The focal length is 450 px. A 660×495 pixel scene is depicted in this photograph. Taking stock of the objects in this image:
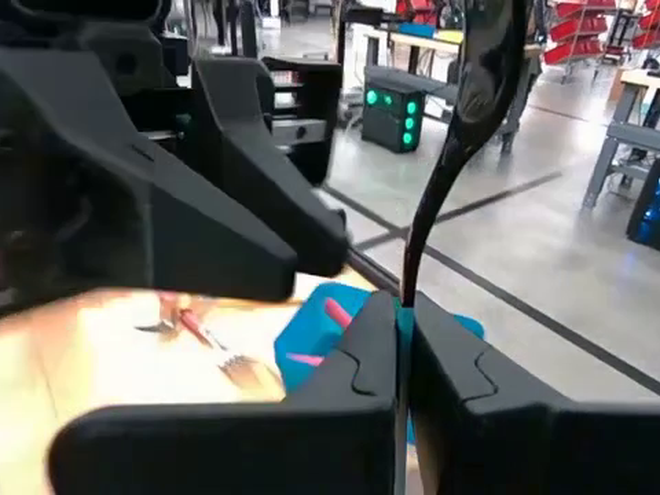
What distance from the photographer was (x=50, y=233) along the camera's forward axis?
116 mm

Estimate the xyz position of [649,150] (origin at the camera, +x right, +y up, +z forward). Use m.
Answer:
(1.802, 0.546, 2.408)

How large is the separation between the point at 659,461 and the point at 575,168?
392.2 centimetres

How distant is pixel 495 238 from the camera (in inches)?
96.01

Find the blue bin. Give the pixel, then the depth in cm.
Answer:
[311,323], 48.7 cm

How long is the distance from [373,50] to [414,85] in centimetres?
72.2

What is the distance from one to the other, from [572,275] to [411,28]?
2.342 metres

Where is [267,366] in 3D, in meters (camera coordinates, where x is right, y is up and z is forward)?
(-0.066, -0.127, 0.482)

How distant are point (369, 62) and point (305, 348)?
12.554ft

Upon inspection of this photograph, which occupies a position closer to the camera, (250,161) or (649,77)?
(250,161)

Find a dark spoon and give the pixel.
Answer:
(470, 95)

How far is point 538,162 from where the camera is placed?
11.424ft

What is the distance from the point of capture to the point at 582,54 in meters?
5.190

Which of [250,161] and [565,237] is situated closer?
[250,161]

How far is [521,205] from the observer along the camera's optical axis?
2814 millimetres

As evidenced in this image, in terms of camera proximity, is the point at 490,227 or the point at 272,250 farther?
the point at 490,227

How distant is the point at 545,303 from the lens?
6.369ft

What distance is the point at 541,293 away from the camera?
201.2 cm

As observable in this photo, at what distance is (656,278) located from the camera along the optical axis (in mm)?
2133
